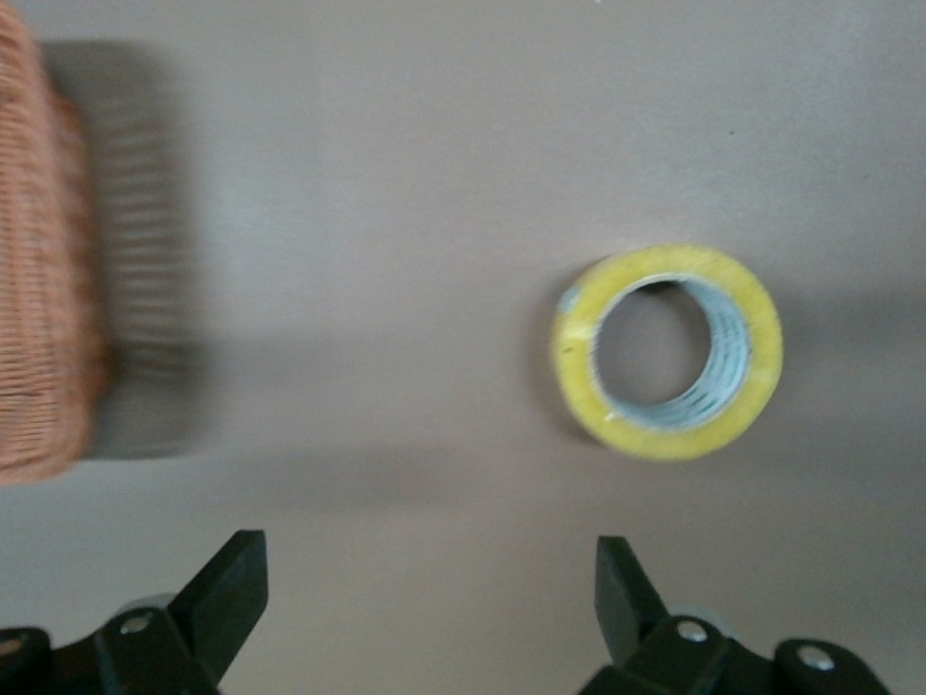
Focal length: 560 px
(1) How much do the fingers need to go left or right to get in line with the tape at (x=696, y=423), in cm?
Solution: 12.7 cm to the right.
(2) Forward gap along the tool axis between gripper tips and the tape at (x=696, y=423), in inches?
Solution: 4.8 in.
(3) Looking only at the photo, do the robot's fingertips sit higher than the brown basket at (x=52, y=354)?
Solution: No.
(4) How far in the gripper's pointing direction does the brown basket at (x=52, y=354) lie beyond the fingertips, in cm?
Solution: 12.0 cm.
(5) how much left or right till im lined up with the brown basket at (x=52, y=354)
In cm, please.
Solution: 19.9 cm to the left.
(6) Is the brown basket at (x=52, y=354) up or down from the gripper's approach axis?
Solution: Up.
